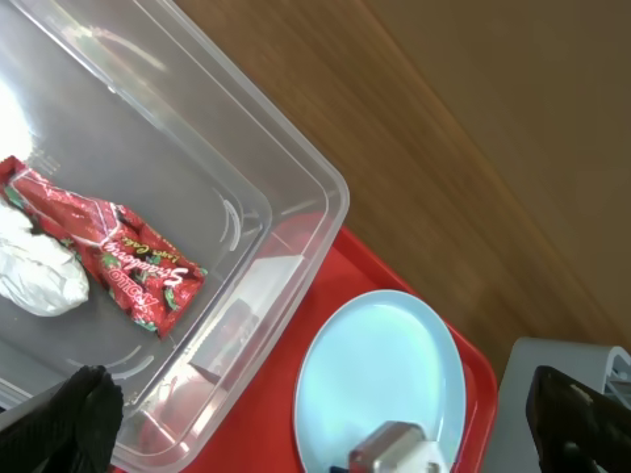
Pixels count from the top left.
Prompt: Where in the image can you see the red wrapper?
Response: x=100, y=243

